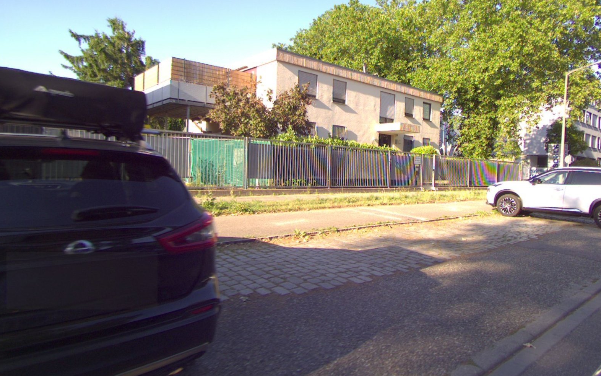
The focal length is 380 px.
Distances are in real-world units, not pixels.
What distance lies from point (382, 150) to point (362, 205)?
302 inches

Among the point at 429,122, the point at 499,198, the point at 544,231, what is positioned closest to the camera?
the point at 544,231

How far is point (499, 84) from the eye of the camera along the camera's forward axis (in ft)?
94.6

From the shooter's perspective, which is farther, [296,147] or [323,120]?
[323,120]

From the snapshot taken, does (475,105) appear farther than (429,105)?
Yes

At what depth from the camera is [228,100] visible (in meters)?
17.4

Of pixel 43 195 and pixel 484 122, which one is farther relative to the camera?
pixel 484 122

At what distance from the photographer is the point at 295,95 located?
16845 millimetres

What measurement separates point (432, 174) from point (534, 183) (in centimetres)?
985

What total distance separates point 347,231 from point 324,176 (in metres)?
8.55

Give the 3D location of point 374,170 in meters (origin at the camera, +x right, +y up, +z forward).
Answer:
(3.62, 0.83, 18.48)

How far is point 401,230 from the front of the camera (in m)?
8.56

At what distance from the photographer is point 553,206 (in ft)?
37.4

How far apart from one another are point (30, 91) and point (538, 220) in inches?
490

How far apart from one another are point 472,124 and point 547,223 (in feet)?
77.4

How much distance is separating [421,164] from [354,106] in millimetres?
6066

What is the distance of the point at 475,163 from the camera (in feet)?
81.6

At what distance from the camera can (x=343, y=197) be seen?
14.0 m

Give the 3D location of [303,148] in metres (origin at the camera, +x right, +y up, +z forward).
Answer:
(0.13, 1.57, 15.76)

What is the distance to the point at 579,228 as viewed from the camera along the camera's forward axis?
390 inches

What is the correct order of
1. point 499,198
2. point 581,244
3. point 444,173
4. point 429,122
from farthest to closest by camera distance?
point 429,122 > point 444,173 > point 499,198 > point 581,244

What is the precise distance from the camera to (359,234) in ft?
25.8

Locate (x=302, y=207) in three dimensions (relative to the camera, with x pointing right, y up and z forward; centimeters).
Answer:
(7, -54, 1075)
